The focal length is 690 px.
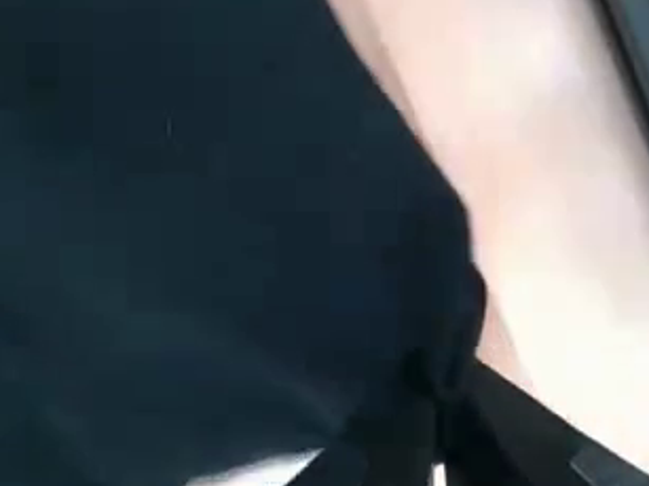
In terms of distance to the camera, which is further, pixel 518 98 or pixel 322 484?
pixel 518 98

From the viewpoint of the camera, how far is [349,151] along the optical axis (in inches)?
6.84

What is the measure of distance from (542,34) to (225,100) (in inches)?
3.24

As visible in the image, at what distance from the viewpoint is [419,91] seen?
178 millimetres

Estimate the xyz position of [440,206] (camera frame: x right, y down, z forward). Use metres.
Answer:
(0.030, -0.009, 0.173)

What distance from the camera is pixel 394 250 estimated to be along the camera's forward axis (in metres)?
0.17

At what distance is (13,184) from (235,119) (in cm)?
5.9

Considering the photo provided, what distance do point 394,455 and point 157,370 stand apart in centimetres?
12.1

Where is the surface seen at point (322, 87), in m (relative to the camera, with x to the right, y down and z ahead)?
(0.000, -0.039, 0.174)

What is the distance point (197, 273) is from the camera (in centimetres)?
17.8

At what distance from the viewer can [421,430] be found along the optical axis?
0.07m

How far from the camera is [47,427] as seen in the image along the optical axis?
179mm

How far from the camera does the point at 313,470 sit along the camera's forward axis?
0.07 meters

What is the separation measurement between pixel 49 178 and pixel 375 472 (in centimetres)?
14.2

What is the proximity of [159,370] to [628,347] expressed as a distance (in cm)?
12.3

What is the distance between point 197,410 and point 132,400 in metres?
0.02

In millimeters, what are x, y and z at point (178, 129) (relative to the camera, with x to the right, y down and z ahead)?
(-37, -29, 177)

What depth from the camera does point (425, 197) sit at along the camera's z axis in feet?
0.56

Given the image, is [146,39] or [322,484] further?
[146,39]

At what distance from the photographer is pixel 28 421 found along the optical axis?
17.9 cm

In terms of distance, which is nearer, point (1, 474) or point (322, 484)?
point (322, 484)
